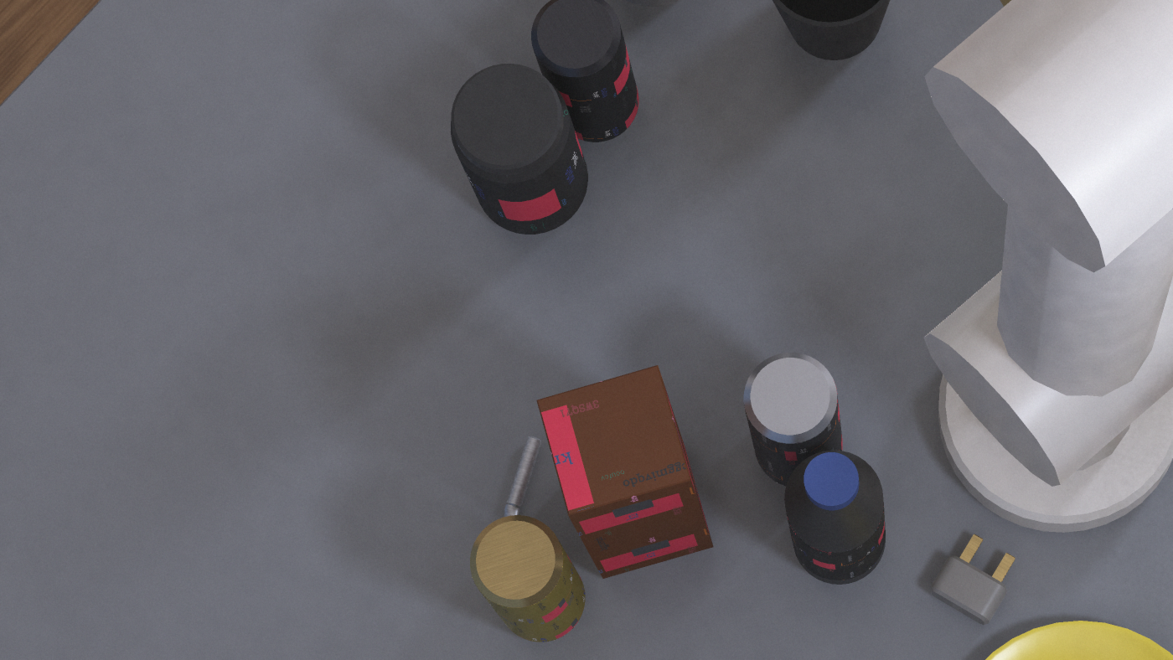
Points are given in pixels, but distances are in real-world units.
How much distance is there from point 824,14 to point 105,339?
0.49 meters

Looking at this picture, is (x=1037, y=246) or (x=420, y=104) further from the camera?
(x=420, y=104)

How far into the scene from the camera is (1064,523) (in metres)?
1.91

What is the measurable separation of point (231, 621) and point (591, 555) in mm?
241

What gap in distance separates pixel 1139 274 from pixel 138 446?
74.2 centimetres

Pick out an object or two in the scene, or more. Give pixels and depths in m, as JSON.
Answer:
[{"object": "can", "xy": [528, 578], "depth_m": 1.828}]

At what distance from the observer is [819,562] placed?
188.3cm

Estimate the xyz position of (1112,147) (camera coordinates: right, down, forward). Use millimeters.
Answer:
(209, -72, 1292)

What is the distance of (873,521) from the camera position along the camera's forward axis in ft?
5.98

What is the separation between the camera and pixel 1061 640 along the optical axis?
190.6cm

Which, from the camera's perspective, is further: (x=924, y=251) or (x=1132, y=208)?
(x=924, y=251)

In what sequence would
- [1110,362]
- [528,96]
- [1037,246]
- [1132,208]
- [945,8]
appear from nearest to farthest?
[1132,208], [1037,246], [1110,362], [528,96], [945,8]

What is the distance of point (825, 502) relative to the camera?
177.7cm

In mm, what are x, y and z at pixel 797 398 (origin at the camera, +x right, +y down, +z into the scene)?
(119, 39, 1838)

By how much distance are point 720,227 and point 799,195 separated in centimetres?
5.2

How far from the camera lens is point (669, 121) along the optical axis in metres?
2.03

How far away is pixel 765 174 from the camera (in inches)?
79.23

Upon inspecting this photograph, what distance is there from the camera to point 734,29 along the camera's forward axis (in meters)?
2.04
